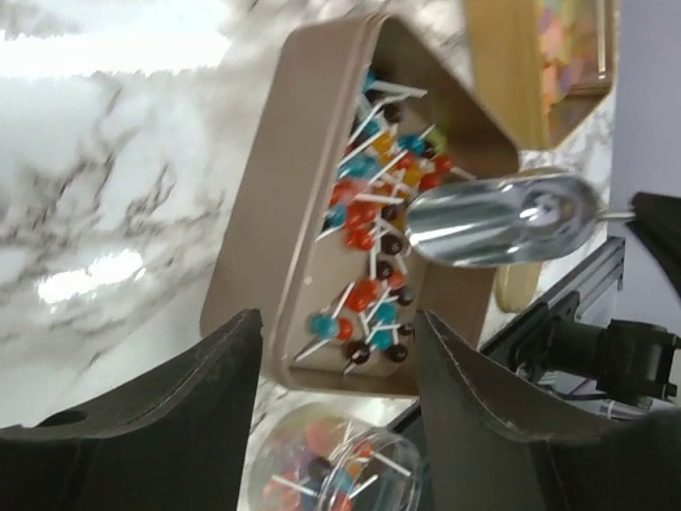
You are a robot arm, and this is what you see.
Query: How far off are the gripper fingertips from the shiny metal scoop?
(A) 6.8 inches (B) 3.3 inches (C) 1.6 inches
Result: A
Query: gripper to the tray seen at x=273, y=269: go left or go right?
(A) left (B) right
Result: A
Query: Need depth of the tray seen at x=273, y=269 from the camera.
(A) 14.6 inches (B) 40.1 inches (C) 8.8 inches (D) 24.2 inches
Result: C
